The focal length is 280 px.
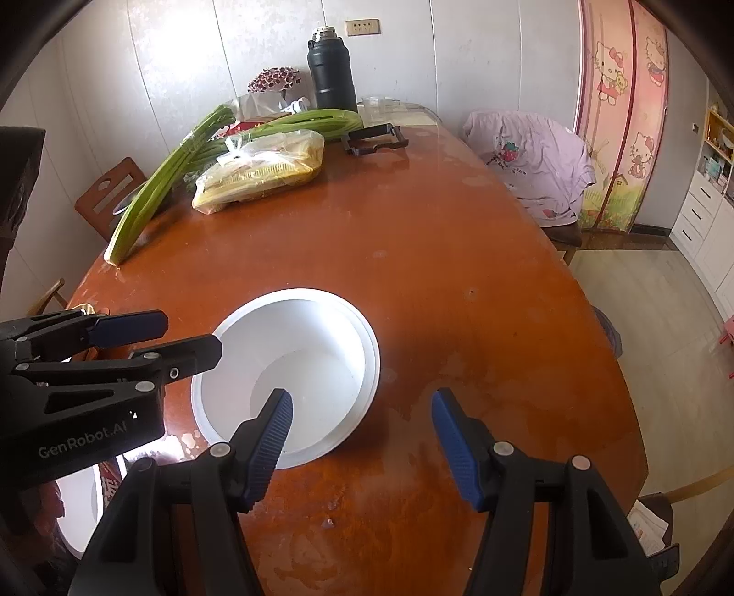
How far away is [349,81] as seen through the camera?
1.660 feet

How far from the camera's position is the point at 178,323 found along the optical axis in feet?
0.819

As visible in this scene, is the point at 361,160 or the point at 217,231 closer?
the point at 217,231

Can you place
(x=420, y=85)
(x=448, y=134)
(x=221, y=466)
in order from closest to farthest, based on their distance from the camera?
1. (x=221, y=466)
2. (x=448, y=134)
3. (x=420, y=85)

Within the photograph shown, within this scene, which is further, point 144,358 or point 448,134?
point 448,134

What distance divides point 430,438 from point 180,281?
0.322 m

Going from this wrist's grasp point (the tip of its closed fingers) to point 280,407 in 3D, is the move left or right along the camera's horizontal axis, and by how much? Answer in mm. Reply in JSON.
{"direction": "left", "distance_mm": 34}

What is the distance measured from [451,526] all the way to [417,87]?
1257mm

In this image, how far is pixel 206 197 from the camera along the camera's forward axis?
0.350 m

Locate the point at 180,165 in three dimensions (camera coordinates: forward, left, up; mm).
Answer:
(411, 364, 310)

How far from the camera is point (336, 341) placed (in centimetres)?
18.0

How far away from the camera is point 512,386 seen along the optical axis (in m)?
0.172

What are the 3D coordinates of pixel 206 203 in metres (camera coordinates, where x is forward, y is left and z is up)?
(0.359, 0.241, 0.181)

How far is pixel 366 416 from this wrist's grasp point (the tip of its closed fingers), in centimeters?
5.2

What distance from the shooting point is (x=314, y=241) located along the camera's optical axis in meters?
0.295

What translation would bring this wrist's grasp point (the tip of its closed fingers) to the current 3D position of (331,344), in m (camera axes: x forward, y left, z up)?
(0.058, 0.022, 0.020)

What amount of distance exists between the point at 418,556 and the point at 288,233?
1.084 feet

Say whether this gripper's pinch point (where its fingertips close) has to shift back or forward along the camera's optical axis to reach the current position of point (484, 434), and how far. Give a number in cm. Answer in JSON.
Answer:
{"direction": "back", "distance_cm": 4.7}

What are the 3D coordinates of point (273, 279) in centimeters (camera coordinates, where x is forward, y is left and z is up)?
(26.6, 8.8, 4.0)

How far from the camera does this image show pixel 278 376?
0.632 feet

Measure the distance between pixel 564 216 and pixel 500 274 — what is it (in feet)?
2.911

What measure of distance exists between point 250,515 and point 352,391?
0.359ft

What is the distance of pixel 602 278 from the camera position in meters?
1.153

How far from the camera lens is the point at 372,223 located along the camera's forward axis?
30.3cm

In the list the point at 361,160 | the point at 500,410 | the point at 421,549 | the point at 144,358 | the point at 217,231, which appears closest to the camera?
the point at 144,358

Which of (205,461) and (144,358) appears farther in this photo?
(144,358)

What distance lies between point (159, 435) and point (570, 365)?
0.818ft
